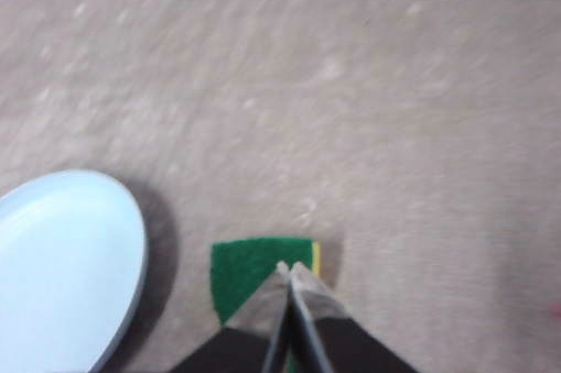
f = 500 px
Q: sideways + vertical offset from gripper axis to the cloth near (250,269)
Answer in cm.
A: 2.4 to the left and 8.3 down
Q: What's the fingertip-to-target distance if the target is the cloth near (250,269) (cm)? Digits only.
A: 16.8
